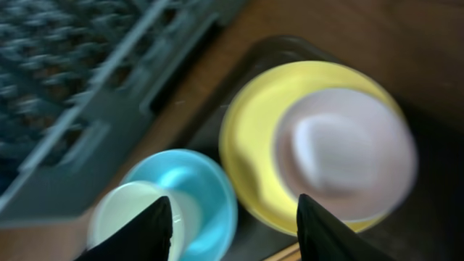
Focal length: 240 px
Input: What is the full left/right, up/down, forward/back move of the jaws toward the brown tray near [416, 235]? Roughly is fine.
Output: 180 millimetres to the right, 116 millimetres down and 92 millimetres forward in the hand's frame.
Input: What distance is the yellow plate near [262, 102] from the camera at? Roughly is fine.
Output: I'd say 271 millimetres.
Input: How far apart sideways are the gripper tips and the yellow plate near [262, 102], and in what direction? Roughly is fine.
Output: Estimate: 36 millimetres to the right.
